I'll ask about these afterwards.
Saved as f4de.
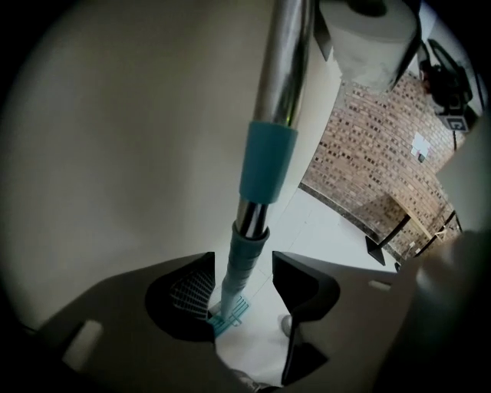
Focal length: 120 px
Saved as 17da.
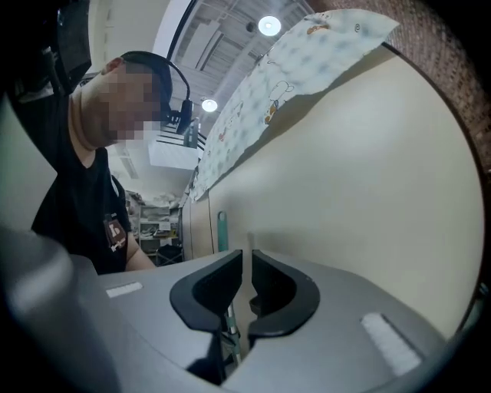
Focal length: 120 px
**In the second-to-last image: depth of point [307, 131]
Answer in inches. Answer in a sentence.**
In camera coordinates, point [307, 131] has a depth of 10.0 inches.

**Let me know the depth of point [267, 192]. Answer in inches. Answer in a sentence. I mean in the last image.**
By my estimate, point [267, 192] is 11.6 inches from the camera.

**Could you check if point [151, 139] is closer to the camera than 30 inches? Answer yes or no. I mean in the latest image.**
No

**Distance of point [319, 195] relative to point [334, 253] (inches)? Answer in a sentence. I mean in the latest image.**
Point [319, 195] lies at a distance from point [334, 253] of about 4.0 inches.

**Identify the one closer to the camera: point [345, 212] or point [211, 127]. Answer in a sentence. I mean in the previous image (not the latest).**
Comparing point [345, 212] with point [211, 127], the nearer to the camera is point [211, 127].

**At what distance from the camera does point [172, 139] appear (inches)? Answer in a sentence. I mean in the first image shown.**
The camera is separated from point [172, 139] by 2.8 inches.

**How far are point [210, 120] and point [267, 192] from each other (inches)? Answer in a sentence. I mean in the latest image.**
As the crow flies, point [210, 120] to point [267, 192] is 199.5 inches.

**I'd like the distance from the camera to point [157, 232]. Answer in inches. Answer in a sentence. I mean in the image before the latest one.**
The photo places point [157, 232] at a depth of 4.2 inches.

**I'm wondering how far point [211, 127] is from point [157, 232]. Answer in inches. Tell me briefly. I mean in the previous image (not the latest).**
Straight-line distance, point [157, 232] to point [211, 127]: 4.8 inches.

